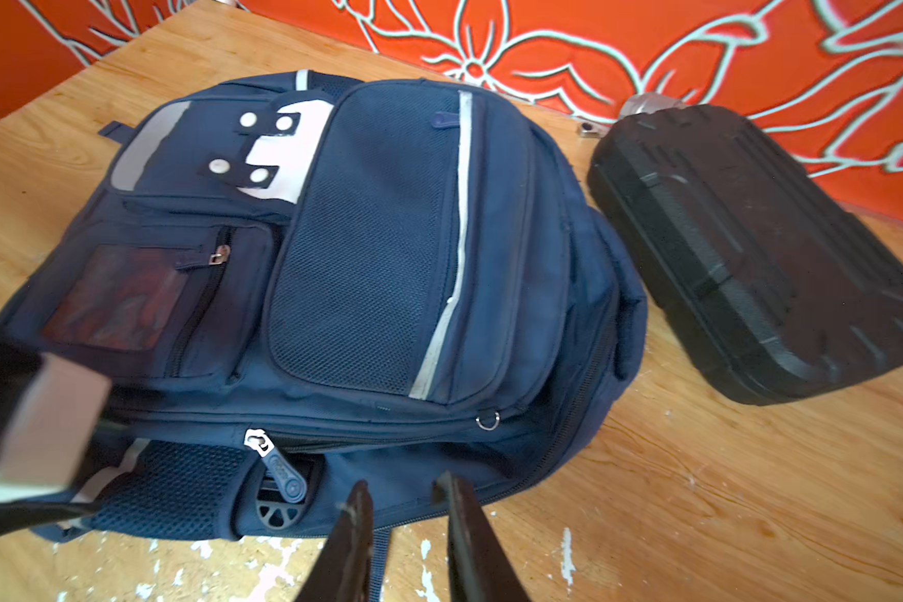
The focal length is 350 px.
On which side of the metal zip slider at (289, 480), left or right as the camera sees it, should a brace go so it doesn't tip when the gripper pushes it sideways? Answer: left
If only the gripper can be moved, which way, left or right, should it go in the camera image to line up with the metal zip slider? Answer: left
